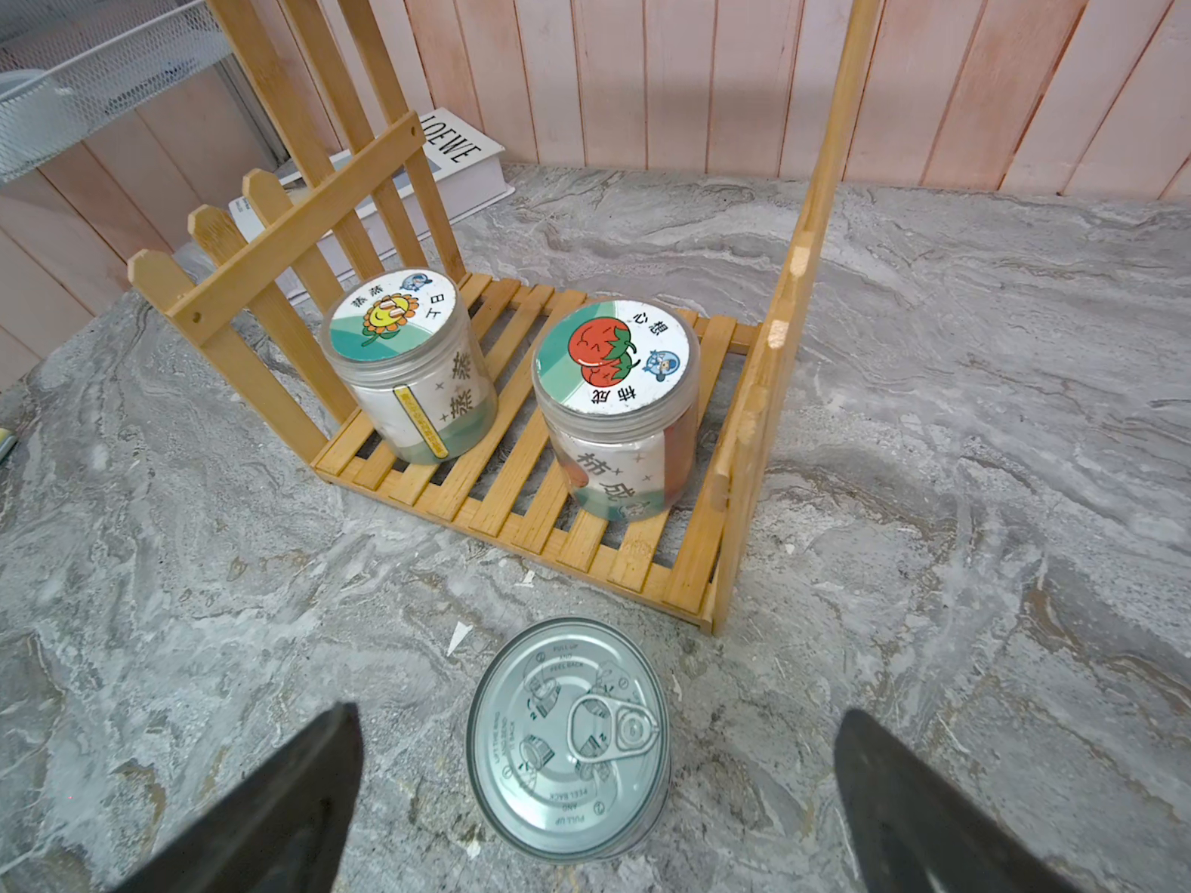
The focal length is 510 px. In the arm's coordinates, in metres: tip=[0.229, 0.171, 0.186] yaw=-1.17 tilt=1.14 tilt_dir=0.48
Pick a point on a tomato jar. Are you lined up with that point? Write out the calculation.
Tomato jar: pixel (618, 360)
Where the gripper would land if it went straight down: (644, 799)
Gap right in the picture: about -0.003 m
Gap up in the picture: about 0.167 m
Picture right, in the arm's axes = (cos(yaw), sin(yaw)) = (cos(-1.17), sin(-1.17)) = (0.390, -0.921)
Picture up, in the arm's axes = (-sin(yaw), cos(yaw)) = (0.921, 0.390)
Move = gap right * picture right + gap up * picture up = -0.003 * (0.390, -0.921) + 0.167 * (0.921, 0.390) = (0.153, 0.068) m
Target = tip + move = (0.229, 0.171) + (0.153, 0.068) = (0.382, 0.239) m
Length of the move = sqrt(0.153^2 + 0.068^2) = 0.167 m
Lined up (within 0.02 m)? 0.167 >= 0.02, so no
